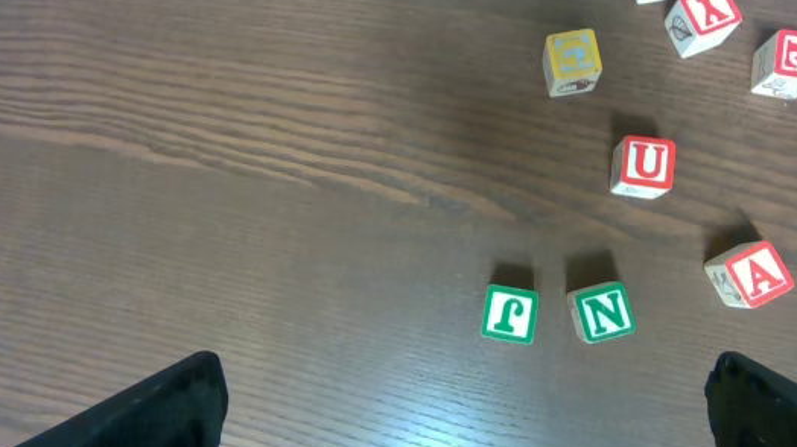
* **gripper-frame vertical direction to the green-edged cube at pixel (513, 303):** down
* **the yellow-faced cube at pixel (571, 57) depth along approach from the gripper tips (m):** 0.247
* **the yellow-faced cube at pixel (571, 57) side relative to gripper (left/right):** right
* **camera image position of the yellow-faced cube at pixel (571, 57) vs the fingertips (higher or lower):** higher
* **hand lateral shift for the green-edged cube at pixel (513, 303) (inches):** 1.2 to the right
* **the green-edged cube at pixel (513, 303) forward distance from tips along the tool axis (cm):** 16.2
